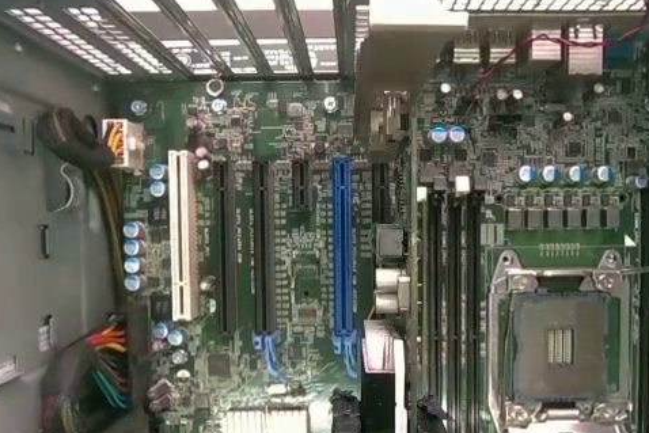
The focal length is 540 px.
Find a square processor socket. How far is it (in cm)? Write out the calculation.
Location: (560, 327)
Edge pixels: (560, 293), (560, 401)
Size in the image = 401 - 293 = 108 px
Actual size ≈ 5.8 cm
Distance from the camera = focal length · actual size / size in the image = 540 · 5.8 / 108 = 29.0 cm
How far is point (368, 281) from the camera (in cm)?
28.2
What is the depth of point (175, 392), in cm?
28.4
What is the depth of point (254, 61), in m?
0.253
